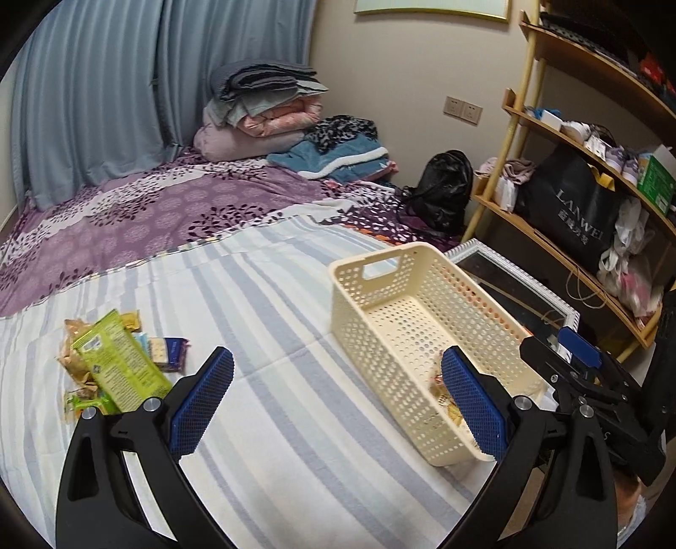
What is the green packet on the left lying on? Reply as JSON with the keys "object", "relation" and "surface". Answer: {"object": "green packet", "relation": "on", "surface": "striped bed sheet"}
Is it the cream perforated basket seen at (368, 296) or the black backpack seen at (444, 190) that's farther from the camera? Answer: the black backpack
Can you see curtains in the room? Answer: Yes, there are blue-grey curtains at the back left.
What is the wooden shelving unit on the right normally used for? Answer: Storing and organising belongings
